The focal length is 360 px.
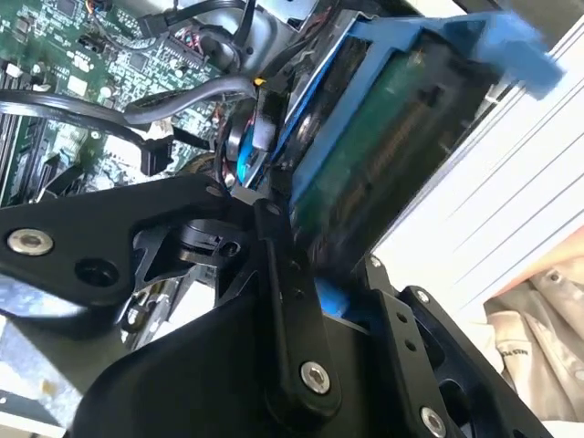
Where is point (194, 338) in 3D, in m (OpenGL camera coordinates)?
(-0.018, -0.023, -0.068)

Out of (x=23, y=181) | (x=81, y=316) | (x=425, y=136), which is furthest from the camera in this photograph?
(x=23, y=181)

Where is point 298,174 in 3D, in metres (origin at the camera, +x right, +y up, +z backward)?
(0.003, 0.017, -0.138)

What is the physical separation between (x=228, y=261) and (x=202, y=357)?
0.044m

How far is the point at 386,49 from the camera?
110mm

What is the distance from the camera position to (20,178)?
324mm

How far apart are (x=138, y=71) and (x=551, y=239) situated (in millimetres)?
464

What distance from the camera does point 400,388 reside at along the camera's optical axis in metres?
0.071

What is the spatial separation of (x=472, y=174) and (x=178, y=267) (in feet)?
1.140

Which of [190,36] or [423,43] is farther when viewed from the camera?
[190,36]

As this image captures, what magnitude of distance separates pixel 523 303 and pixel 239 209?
668 mm

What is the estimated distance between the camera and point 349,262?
0.348ft

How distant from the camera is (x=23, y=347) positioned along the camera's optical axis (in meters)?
0.060

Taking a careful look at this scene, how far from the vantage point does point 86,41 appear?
0.913 ft

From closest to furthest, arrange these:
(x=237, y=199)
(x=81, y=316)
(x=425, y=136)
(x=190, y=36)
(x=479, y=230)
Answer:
1. (x=81, y=316)
2. (x=425, y=136)
3. (x=237, y=199)
4. (x=190, y=36)
5. (x=479, y=230)

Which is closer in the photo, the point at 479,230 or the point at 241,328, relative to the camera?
the point at 241,328

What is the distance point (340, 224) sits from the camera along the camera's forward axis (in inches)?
4.10

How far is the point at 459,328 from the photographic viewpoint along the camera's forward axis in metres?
0.105

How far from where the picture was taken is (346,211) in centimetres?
10.3

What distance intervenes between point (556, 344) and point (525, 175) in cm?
35.8

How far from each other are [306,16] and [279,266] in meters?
0.173

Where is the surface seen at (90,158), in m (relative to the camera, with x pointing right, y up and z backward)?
(-0.184, 0.055, -0.329)

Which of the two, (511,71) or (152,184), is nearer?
(511,71)
